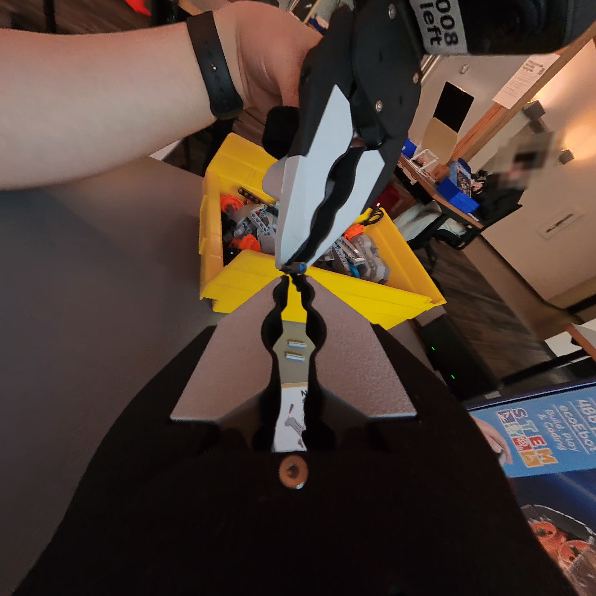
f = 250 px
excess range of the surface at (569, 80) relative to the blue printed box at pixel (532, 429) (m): 3.710
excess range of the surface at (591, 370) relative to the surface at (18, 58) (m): 0.935
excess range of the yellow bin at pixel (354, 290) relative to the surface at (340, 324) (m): 0.165
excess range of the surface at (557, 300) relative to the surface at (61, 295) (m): 4.389
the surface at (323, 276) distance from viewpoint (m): 0.227
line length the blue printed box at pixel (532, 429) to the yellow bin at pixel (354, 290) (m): 0.210
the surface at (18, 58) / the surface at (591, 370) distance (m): 1.808
